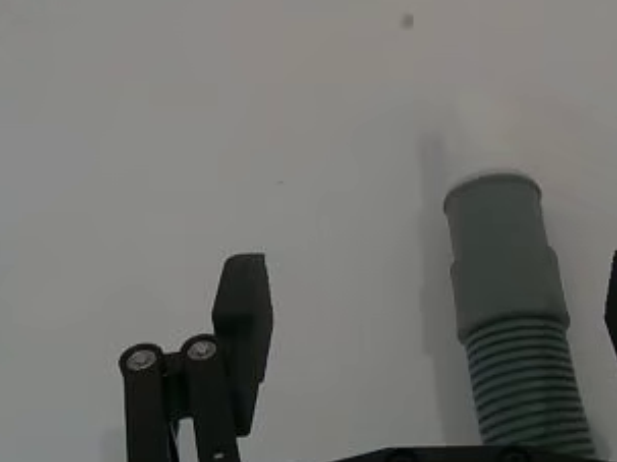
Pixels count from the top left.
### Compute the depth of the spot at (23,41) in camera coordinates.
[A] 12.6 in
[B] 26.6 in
A

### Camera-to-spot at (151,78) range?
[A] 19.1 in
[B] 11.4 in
B

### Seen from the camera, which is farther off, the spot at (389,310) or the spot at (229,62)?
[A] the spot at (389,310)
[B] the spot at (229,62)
B

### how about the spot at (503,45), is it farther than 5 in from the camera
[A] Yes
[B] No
A

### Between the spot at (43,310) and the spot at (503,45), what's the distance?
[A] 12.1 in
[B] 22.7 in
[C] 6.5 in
C

